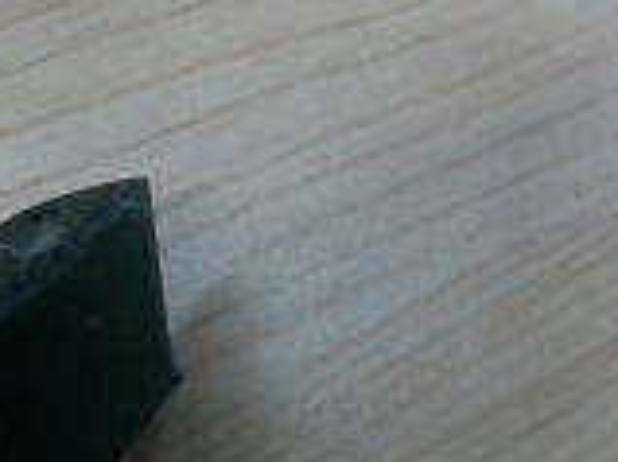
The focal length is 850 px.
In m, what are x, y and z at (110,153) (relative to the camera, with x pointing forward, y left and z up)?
(0.115, 0.024, 0.010)

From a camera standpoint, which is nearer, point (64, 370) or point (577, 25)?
point (64, 370)

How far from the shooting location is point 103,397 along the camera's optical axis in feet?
0.26

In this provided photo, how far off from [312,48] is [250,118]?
1.3cm

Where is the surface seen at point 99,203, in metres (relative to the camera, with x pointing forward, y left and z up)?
(0.084, 0.019, 0.003)

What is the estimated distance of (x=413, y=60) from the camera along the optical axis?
112 millimetres

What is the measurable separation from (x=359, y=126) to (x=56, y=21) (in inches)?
1.81

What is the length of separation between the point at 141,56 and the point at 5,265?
0.05 metres

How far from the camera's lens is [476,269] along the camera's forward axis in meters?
0.10

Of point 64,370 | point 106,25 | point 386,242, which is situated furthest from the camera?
point 106,25

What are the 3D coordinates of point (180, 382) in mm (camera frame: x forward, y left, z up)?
(102, 14, -17)

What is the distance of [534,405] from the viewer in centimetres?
9.2

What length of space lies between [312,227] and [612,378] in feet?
0.13

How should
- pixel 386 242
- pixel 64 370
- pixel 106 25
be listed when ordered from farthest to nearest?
pixel 106 25 > pixel 386 242 > pixel 64 370

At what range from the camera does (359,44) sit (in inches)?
4.51

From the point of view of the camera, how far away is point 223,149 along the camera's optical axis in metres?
0.11

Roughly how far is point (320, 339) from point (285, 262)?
0.01 metres

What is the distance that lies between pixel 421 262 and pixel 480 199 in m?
0.01

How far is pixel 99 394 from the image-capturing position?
3.15 inches

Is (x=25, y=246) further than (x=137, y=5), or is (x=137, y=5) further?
(x=137, y=5)

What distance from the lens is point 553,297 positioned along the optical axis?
9.6 cm

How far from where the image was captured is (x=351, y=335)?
100mm
